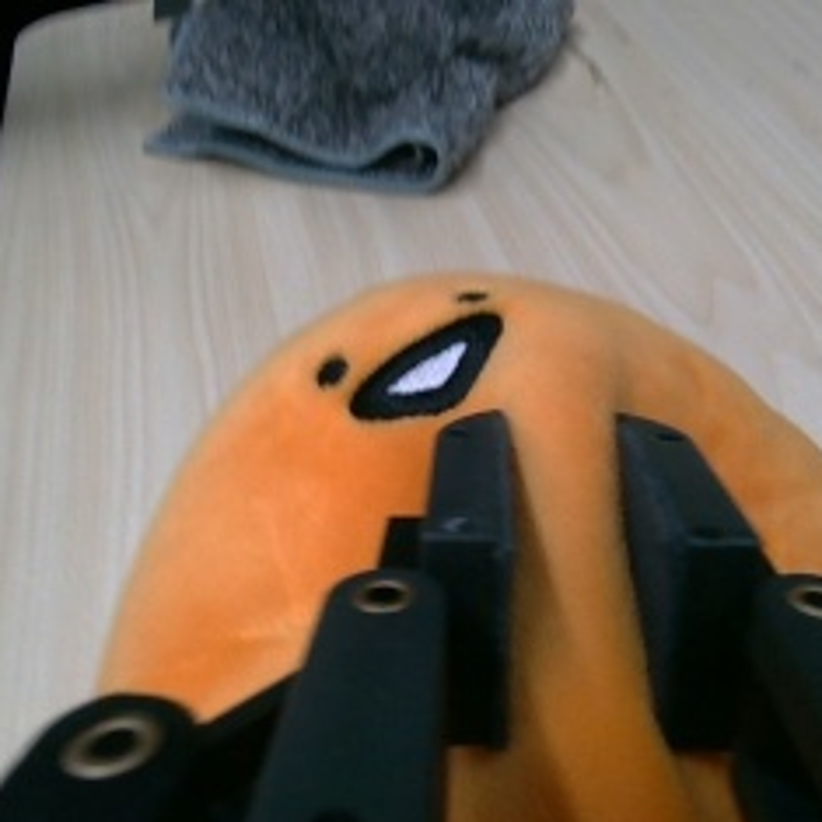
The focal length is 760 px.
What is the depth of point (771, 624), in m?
0.066
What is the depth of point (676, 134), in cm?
30.3
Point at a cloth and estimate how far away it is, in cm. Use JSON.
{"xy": [337, 92], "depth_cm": 29.6}
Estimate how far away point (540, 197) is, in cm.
28.6
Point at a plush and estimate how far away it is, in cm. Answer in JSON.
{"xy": [320, 459], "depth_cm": 12.2}
